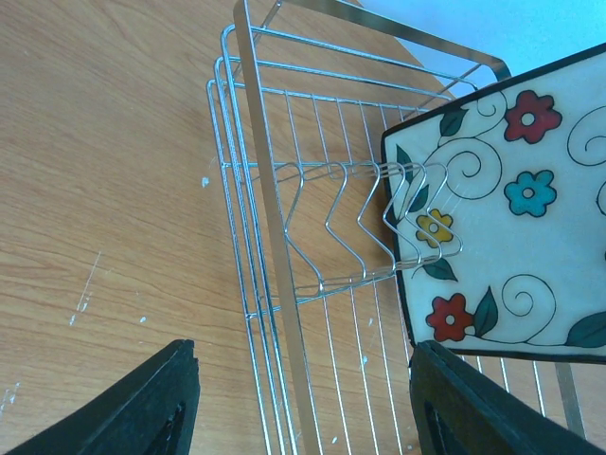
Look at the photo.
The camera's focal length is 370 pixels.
* **end effector tip to the dish rack @ x=306, y=198 distance (centimeters):** 25.0
* **required lateral move for the square plate @ x=514, y=288:** right
* **the square plate @ x=514, y=288 forward separation from fingertips along the approach axis (centimeters):** 17.8
